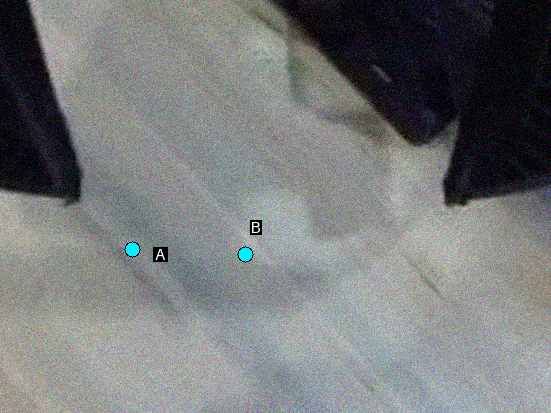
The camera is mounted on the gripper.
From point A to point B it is 6.0cm.
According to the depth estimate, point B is 43.2cm from the camera.
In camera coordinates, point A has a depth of 43.2cm.
